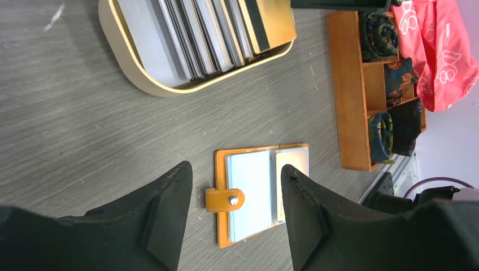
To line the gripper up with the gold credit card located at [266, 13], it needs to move 3 cm right.
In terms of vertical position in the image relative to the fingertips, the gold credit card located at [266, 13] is further up.
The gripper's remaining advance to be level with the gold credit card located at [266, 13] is 17 cm.
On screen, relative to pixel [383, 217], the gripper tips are higher.
